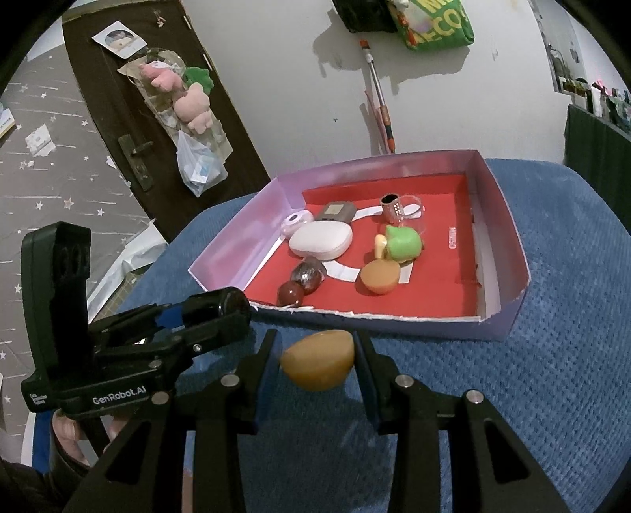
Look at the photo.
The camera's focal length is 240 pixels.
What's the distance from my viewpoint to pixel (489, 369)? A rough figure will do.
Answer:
Pixel (489, 369) sits about 13 centimeters away.
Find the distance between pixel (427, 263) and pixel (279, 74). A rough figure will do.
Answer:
They're about 127 centimeters apart.
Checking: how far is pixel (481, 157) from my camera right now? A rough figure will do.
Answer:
Close to 21 centimeters.
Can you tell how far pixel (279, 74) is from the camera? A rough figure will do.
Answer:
Somewhere near 92 centimeters.
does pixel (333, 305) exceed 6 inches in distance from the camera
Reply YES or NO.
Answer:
YES
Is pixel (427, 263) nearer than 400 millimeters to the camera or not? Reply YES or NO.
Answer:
YES
